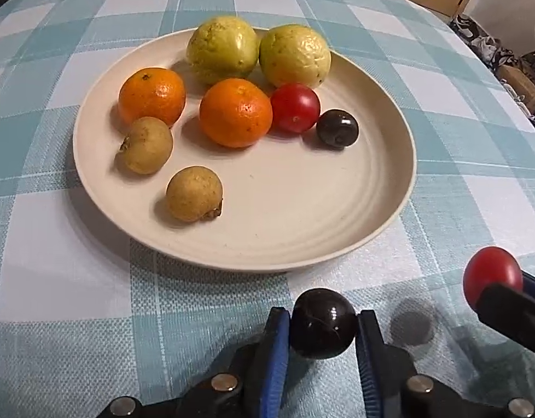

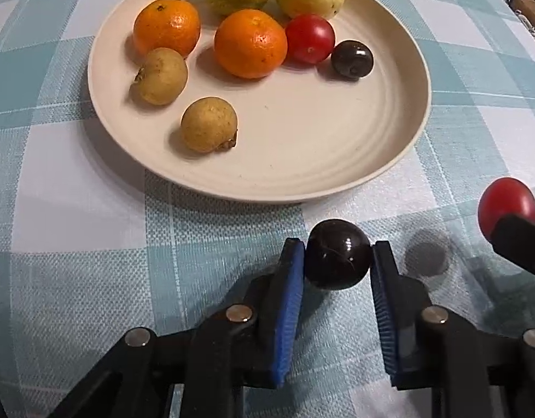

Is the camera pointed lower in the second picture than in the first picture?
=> yes
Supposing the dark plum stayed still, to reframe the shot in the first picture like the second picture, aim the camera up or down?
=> down
